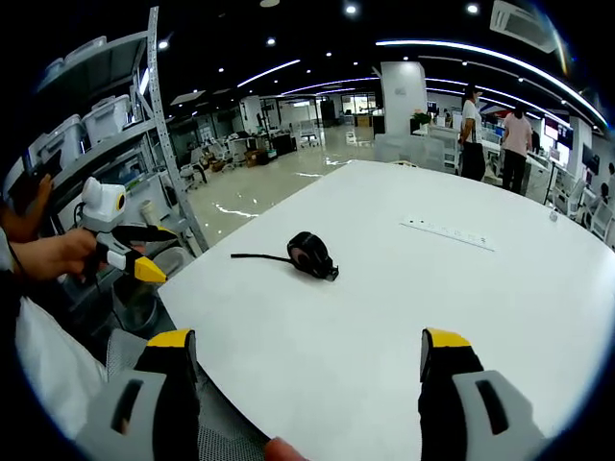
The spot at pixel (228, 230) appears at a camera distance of 230.4cm.
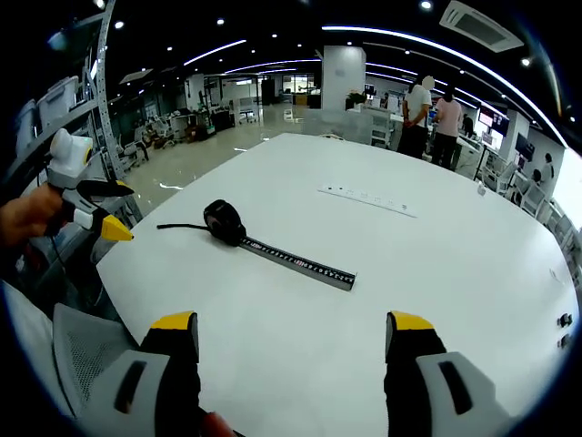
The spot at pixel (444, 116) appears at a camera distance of 179.2cm.
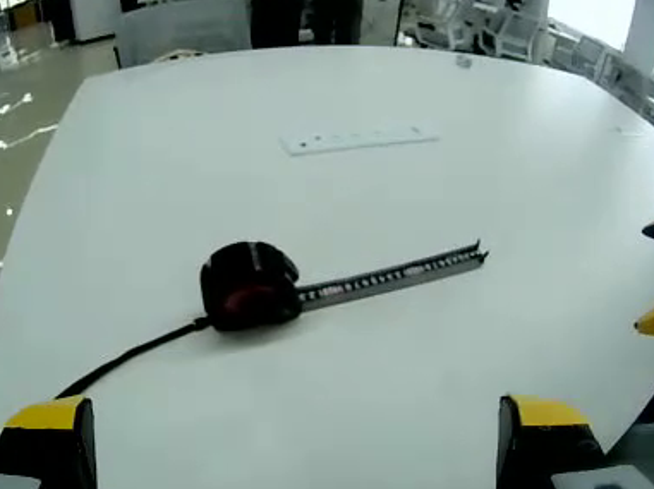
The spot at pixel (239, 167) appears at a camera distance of 52.0cm.
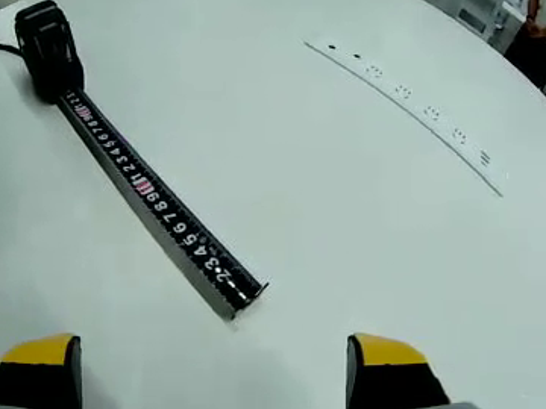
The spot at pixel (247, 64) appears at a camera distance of 31.1cm.
